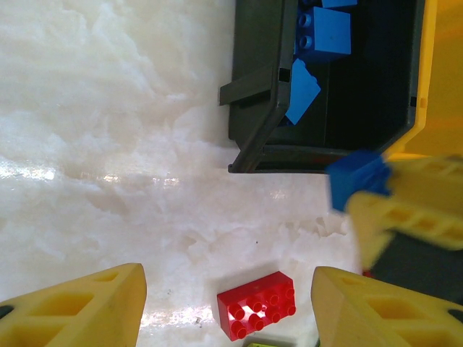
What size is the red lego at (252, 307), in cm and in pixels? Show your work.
True size ~ 6.6 cm
Opposite edges: (220, 320), (293, 292)
Apparent size = sqrt((293 - 220)**2 + (320 - 292)**2) = 78 px
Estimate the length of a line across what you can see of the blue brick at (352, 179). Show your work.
True size ~ 3.7 cm
Opposite edges: (330, 188), (389, 167)
Apparent size = sqrt((389 - 330)**2 + (188 - 167)**2) = 63 px
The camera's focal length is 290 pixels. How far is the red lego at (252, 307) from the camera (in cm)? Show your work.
Depth = focal length * true size / apparent size = 290 * 6.6 / 78 = 24.5 cm
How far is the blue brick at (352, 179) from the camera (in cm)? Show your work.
Depth = focal length * true size / apparent size = 290 * 3.7 / 63 = 17.0 cm
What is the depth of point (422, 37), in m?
0.197
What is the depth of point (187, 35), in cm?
20.5
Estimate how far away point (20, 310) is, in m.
0.063
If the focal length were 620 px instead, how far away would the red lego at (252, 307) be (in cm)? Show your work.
Depth = focal length * true size / apparent size = 620 * 6.6 / 78 = 52.5 cm
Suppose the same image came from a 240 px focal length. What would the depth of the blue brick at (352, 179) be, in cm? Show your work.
Depth = focal length * true size / apparent size = 240 * 3.7 / 63 = 14.1 cm
